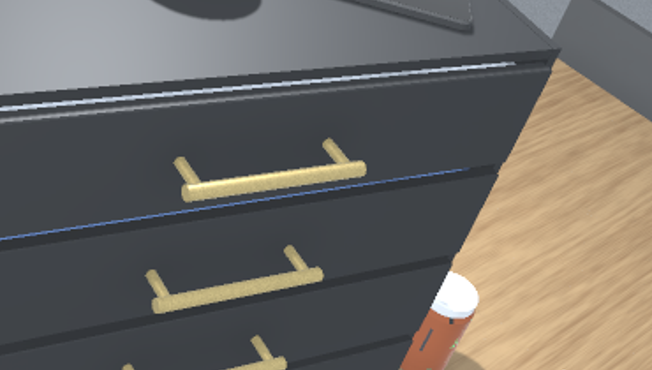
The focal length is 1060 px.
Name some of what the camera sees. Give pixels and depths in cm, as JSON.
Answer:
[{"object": "jar", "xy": [441, 328], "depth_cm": 119.3}]

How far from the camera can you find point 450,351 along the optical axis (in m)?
1.226

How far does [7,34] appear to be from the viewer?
631 millimetres

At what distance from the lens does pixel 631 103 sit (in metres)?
1.941

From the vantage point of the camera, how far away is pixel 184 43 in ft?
2.235

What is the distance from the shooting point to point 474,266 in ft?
4.754

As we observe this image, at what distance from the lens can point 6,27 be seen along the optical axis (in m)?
0.637
